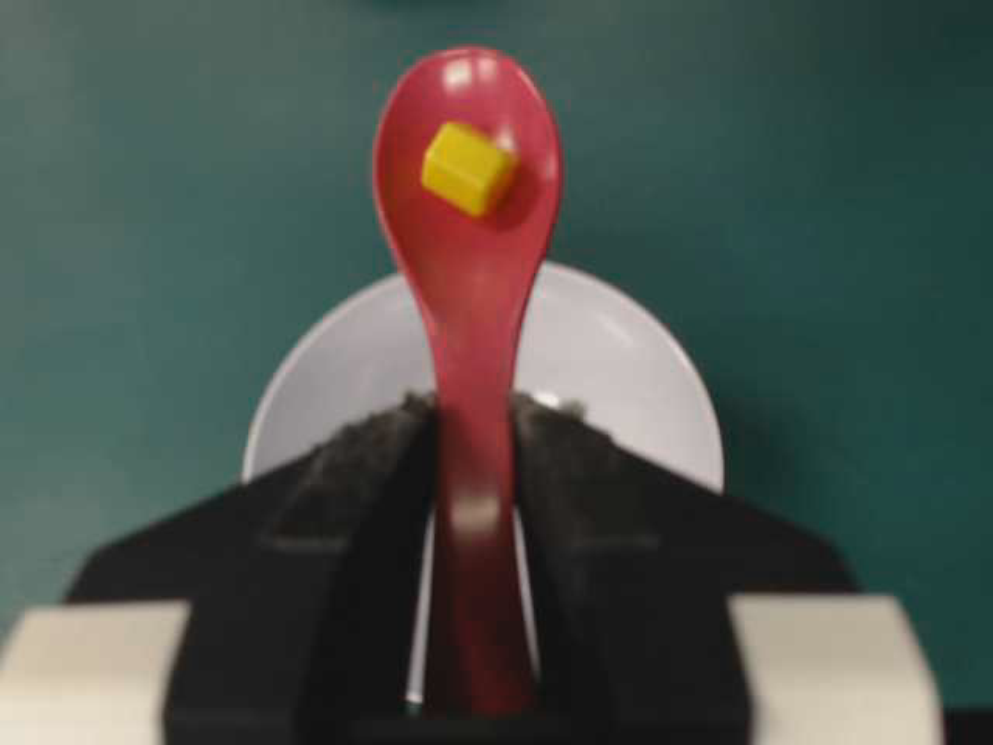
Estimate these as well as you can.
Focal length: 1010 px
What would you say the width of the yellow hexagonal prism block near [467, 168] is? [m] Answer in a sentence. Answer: Measured across, the yellow hexagonal prism block near [467, 168] comes to 0.015 meters.
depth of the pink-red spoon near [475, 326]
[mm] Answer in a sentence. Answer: In camera coordinates, the pink-red spoon near [475, 326] has a depth of 158 millimeters.
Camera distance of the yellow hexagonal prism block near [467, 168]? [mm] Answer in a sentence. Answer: The camera is separated from the yellow hexagonal prism block near [467, 168] by 167 millimeters.
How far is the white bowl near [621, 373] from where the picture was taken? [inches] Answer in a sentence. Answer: The white bowl near [621, 373] appears at a camera distance of 13.8 inches.
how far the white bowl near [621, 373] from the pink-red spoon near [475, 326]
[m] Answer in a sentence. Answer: The pink-red spoon near [475, 326] lies at a distance from the white bowl near [621, 373] of about 0.199 meters.
